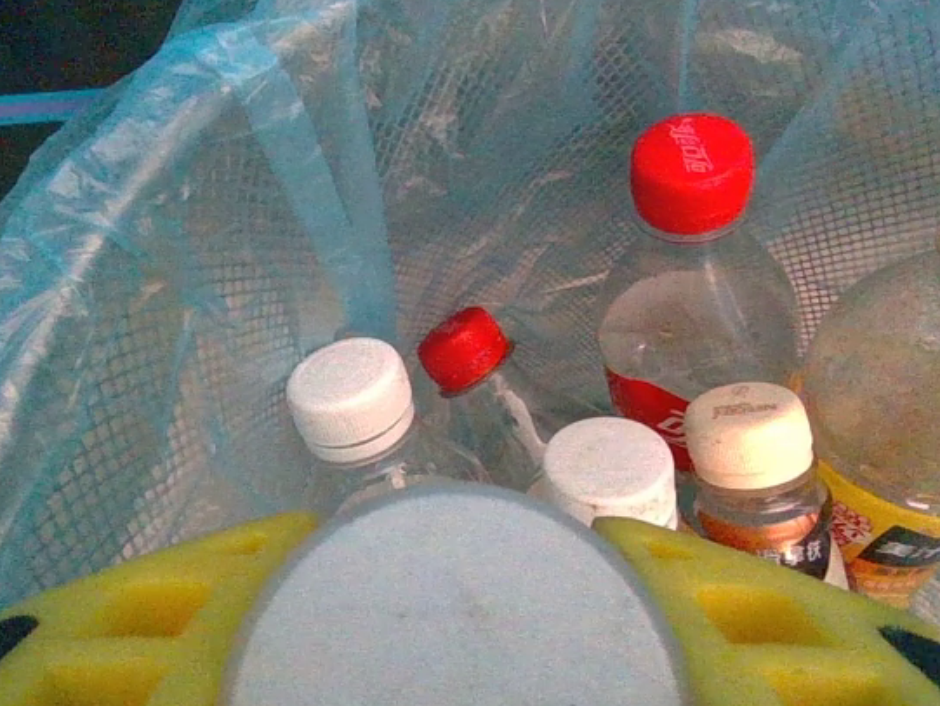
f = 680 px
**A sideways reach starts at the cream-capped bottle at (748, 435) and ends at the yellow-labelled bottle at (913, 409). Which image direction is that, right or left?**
right

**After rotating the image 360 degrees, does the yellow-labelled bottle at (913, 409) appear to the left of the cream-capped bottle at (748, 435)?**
no

